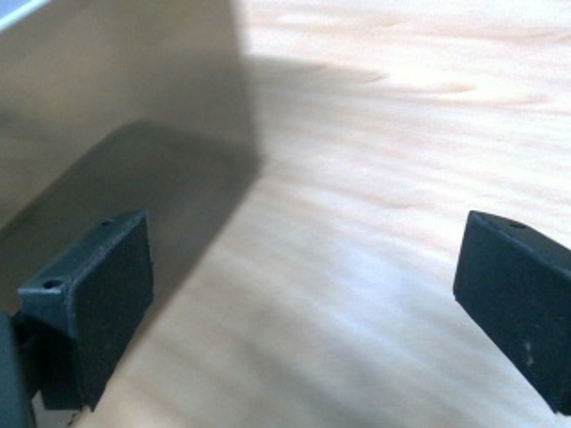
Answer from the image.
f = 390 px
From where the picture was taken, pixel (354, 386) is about 13.3 centimetres away.
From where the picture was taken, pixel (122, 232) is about 8.2 centimetres away.
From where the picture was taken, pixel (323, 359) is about 14.0 centimetres away.
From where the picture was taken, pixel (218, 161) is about 21.7 centimetres away.
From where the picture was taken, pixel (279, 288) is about 16.1 centimetres away.
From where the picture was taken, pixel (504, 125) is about 19.7 centimetres away.
